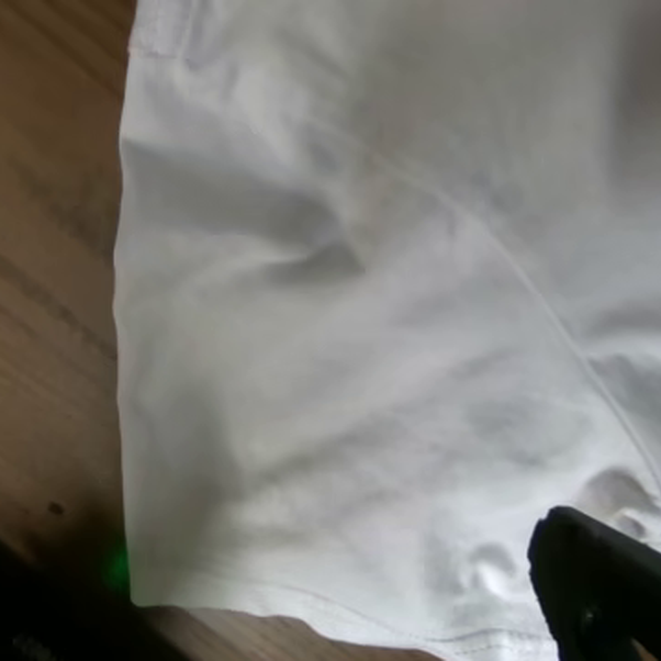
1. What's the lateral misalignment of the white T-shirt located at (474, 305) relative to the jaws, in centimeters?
right 6.5
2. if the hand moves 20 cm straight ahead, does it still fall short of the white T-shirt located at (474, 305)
Nope.
